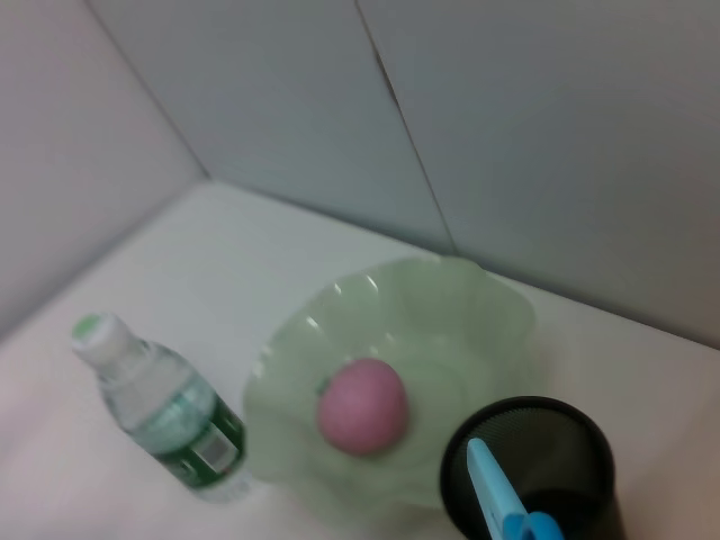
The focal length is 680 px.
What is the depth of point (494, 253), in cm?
56.6
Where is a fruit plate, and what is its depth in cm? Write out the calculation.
Position in the image: (435, 317)
Edge pixels: (300, 499), (470, 262)
Span in the image = √((470 - 300)² + (499 - 262)²) = 292 px
Physical span ≈ 20.5 cm
Depth = focal length × physical span / span in the image = 680 × 20.5 / 292 = 47.7 cm
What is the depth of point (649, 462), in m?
0.413
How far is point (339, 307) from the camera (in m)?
0.545
